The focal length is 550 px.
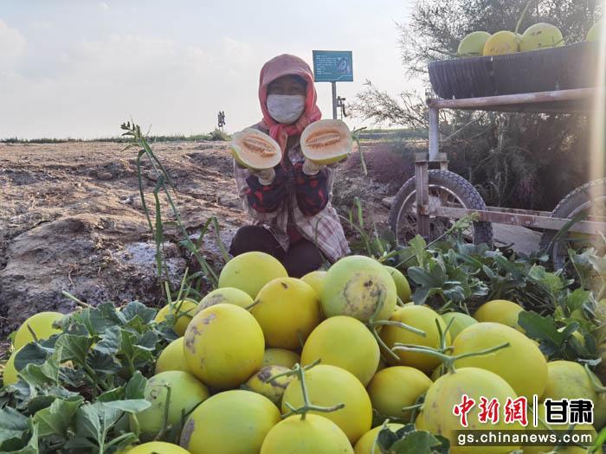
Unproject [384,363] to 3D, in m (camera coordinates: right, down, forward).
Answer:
(0.20, 0.34, 1.37)

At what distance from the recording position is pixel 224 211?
4953 millimetres

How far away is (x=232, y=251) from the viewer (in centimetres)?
341

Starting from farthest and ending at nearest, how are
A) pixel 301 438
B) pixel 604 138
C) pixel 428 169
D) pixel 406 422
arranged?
pixel 604 138
pixel 428 169
pixel 406 422
pixel 301 438

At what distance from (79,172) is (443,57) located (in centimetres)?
489

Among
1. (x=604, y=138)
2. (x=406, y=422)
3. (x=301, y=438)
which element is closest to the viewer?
(x=301, y=438)

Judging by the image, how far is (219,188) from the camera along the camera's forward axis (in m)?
5.80

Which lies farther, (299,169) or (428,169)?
(428,169)

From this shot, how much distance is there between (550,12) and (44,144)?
8083 millimetres

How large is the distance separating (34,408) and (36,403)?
1 cm

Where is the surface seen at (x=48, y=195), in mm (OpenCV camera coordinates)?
(-2347, -296, 5082)

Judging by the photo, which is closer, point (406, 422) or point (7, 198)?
point (406, 422)

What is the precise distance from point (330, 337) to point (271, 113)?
7.16ft

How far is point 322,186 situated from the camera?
305cm

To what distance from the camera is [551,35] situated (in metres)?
3.86

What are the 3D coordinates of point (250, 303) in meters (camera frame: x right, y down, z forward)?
(-0.14, 0.20, 1.44)

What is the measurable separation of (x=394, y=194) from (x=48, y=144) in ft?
20.6

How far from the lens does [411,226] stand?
15.4 feet

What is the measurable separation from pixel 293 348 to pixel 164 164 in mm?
5144

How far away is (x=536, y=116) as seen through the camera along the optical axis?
6605 mm

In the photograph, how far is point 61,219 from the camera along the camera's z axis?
13.6ft

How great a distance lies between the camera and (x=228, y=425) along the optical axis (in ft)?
3.42

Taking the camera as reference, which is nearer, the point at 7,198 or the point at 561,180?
the point at 7,198
